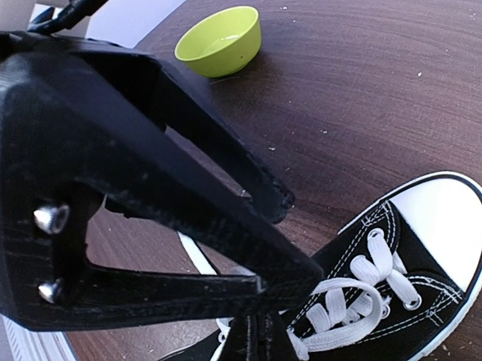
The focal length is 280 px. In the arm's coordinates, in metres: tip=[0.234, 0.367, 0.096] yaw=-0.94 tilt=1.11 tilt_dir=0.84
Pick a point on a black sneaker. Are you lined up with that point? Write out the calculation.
Black sneaker: pixel (407, 266)
Where the gripper would land if lowered straight down: (258, 311)
Offset right in the image ≈ 0.062 m
Offset up in the image ≈ 0.018 m
Image right, in the arm's axes = (cos(yaw), sin(yaw)) = (cos(-0.94), sin(-0.94)) = (0.590, -0.808)
Image up, in the arm's axes = (-sin(yaw), cos(yaw)) = (0.808, 0.590)
Move = offset right × image right + offset up × image up = 0.062 × (0.590, -0.808) + 0.018 × (0.808, 0.590) = (0.051, -0.039) m
Target = tip + move = (0.234, 0.367) + (0.051, -0.039) = (0.285, 0.328) m
Distance to move = √(0.051² + (-0.039)²) = 0.064 m
Lined up (within 0.02 m)? 0.064 ≥ 0.02, so no
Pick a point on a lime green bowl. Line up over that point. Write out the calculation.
Lime green bowl: pixel (231, 25)
Where the gripper would land if lowered straight down: (258, 311)
Offset right in the image ≈ -0.049 m
Offset up in the image ≈ 0.344 m
Image right, in the arm's axes = (cos(yaw), sin(yaw)) = (cos(-0.94), sin(-0.94)) = (0.590, -0.808)
Image up, in the arm's axes = (-sin(yaw), cos(yaw)) = (0.808, 0.590)
Move = offset right × image right + offset up × image up = -0.049 × (0.590, -0.808) + 0.344 × (0.808, 0.590) = (0.249, 0.243) m
Target = tip + move = (0.234, 0.367) + (0.249, 0.243) = (0.483, 0.610) m
Distance to move = √(0.249² + 0.243²) = 0.348 m
Lined up before moving (within 0.02 m)? 0.348 ≥ 0.02, so no
